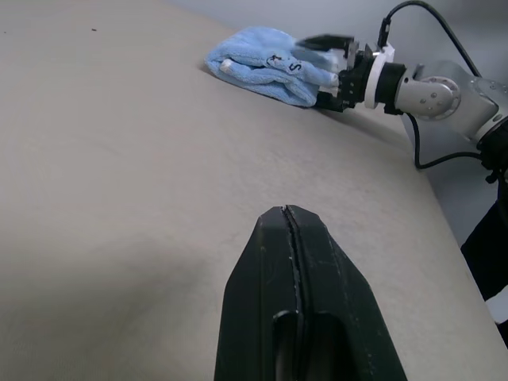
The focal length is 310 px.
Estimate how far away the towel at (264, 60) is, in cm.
39.2
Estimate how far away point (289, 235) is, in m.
0.07
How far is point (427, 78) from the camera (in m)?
0.34
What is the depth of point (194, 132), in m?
0.28
